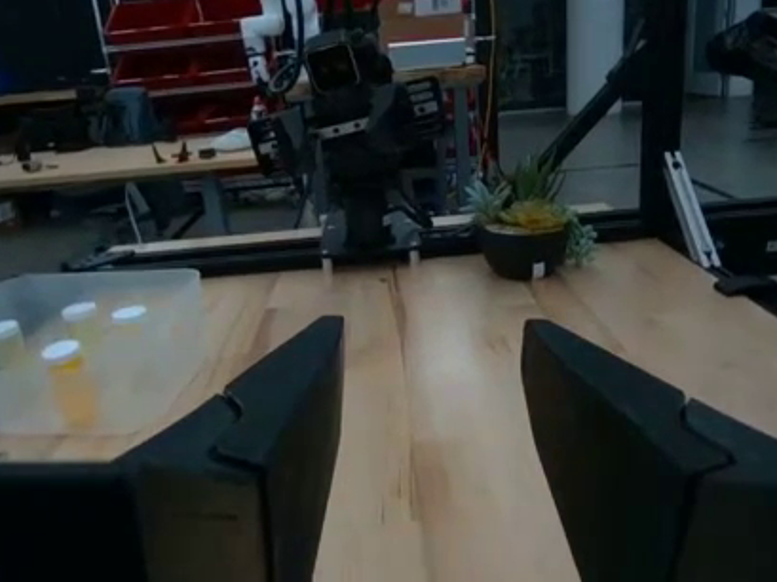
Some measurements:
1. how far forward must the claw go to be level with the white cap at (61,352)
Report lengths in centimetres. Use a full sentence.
In the gripper's forward direction, the gap from the tips to the white cap at (61,352) measures 29.4 cm.
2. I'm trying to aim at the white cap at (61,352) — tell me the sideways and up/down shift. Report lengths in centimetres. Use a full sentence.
Relative to where the gripper currently aims, the white cap at (61,352) lies 24.9 cm left and 16.9 cm down.
